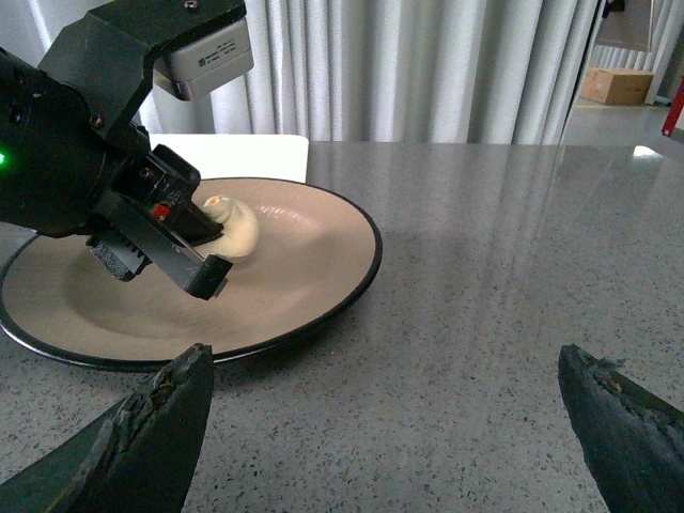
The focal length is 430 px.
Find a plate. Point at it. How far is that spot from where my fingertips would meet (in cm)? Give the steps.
Where the fingertips would meet: at (375, 357), depth ≈ 10.0 cm
Plate: at (314, 261), depth ≈ 30.1 cm
Forward = object depth - fingertip depth = 30.1 - 10.0 = 20.1 cm
Right of the fingertips ≈ -2.7 cm
Down from the fingertips ≈ -2.3 cm
Distance = √(forward² + right² + down²) = √(20.1² + (-2.7)² + (-2.3)²) = 20.4 cm
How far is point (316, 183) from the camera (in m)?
0.51
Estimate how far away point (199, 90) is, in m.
0.19
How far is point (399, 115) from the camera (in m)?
0.66
